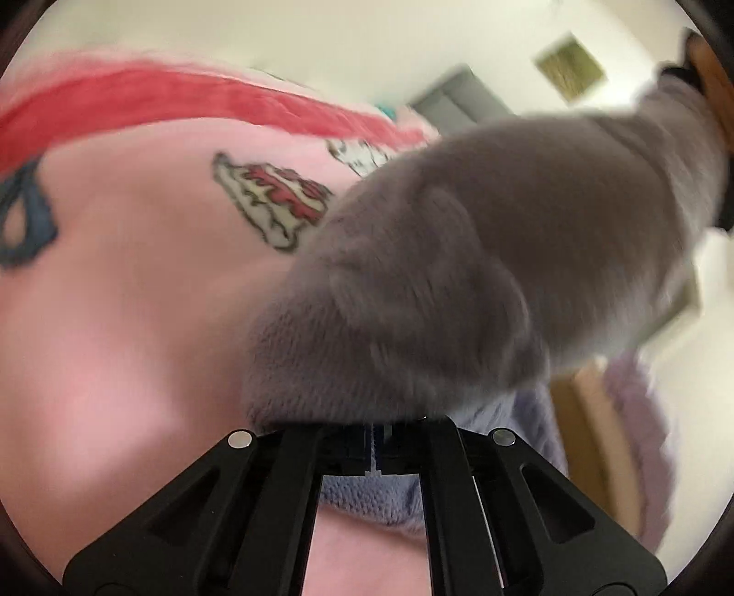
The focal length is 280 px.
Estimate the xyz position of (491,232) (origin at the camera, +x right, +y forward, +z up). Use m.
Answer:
(0.035, 0.073, 0.017)

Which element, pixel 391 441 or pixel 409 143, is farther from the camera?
pixel 409 143

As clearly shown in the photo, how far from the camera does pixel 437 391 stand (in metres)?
0.077

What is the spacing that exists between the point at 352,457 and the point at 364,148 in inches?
17.85

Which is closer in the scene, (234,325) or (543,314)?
(543,314)

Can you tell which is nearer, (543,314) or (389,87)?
(543,314)

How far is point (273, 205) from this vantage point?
0.627 feet

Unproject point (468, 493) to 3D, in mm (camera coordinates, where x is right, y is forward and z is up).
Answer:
(23, 48, -45)

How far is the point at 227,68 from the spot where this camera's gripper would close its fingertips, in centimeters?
37.9

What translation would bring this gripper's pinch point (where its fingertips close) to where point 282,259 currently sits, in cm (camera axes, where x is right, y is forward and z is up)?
(-5.2, 3.9, 5.7)

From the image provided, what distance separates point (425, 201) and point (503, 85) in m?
1.984

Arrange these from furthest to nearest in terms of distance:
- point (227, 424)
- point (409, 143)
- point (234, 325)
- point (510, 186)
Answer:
point (409, 143) → point (234, 325) → point (227, 424) → point (510, 186)

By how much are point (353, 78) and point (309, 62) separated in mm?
266

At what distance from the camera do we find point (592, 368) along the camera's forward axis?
1.386ft

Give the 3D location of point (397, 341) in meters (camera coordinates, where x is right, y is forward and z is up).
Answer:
(0.009, 0.076, -0.013)

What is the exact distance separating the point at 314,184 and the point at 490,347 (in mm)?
224

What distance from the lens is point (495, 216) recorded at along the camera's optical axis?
0.072 metres

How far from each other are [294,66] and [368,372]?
83.8 centimetres

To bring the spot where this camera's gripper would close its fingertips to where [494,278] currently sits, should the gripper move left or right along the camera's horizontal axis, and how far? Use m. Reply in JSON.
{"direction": "right", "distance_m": 0.035}

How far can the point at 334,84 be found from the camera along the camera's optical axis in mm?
779

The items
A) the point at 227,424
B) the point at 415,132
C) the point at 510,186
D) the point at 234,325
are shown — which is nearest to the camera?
the point at 510,186

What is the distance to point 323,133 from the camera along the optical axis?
34.2 centimetres

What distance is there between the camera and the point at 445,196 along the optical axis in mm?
76

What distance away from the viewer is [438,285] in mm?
76

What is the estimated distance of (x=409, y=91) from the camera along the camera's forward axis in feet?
3.829

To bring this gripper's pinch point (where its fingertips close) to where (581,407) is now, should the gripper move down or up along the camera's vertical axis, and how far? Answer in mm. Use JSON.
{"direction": "down", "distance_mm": 195}

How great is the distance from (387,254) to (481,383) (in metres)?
0.047
